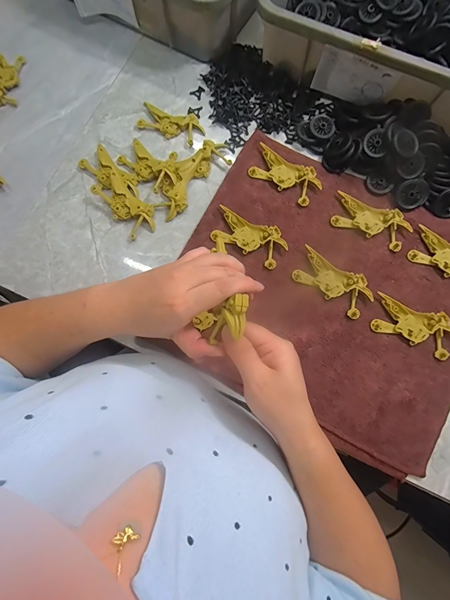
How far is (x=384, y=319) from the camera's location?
386 millimetres

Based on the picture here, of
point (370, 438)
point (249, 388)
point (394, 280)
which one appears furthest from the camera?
point (394, 280)

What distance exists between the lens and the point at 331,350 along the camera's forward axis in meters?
0.380

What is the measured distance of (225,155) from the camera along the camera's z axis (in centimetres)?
44.7

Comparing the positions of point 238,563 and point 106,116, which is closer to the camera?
point 238,563

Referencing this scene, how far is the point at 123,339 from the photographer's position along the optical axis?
0.388 m

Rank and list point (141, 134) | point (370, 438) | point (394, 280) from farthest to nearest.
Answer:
point (141, 134) → point (394, 280) → point (370, 438)

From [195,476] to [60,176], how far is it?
17.60 inches

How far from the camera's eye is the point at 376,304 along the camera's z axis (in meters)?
0.388

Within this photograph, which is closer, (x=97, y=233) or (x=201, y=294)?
(x=201, y=294)

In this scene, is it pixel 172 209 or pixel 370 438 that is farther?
pixel 172 209

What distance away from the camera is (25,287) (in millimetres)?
415

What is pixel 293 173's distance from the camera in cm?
42.5

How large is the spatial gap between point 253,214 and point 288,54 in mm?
246

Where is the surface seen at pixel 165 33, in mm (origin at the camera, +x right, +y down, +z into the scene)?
(-93, -420, 472)

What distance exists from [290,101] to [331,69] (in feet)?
0.210

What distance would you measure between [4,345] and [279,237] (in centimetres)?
33.6

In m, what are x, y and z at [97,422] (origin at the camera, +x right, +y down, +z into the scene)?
(-0.097, 0.093, 0.229)

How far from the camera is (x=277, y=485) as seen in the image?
0.261 meters

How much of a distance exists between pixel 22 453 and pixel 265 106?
1.692ft

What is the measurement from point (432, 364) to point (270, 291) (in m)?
0.220

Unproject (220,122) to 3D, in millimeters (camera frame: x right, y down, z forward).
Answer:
(-7, -273, 461)

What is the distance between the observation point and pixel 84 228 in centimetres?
43.1
